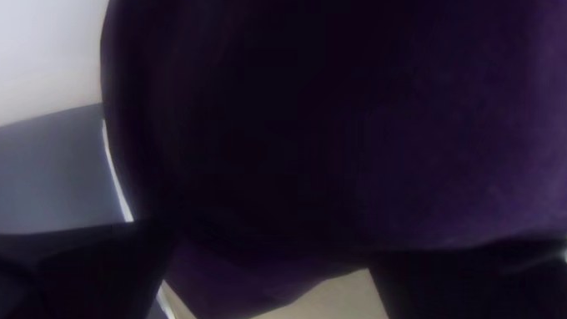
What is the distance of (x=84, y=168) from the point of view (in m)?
1.280

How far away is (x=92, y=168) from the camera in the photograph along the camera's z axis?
131.0 cm

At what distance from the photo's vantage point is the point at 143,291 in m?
0.072

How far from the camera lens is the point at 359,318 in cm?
12.4

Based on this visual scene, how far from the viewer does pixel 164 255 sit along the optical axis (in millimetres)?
90

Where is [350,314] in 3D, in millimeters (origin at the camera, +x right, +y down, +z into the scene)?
(35, 78, 128)

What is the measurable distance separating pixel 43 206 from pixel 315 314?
63.33 inches

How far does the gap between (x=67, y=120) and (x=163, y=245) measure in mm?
1615

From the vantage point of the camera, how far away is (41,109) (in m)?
1.026

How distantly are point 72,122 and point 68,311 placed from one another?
1640 millimetres

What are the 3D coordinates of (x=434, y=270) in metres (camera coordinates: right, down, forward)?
(0.039, 0.029, 0.063)

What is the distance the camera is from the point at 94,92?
111.8 cm

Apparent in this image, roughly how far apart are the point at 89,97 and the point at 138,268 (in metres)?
1.468

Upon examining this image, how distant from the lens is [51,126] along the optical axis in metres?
1.156

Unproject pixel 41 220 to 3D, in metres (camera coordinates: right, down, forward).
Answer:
(-1.277, 0.335, 1.090)

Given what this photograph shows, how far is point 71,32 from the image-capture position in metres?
0.568

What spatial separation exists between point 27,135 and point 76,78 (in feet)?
1.945
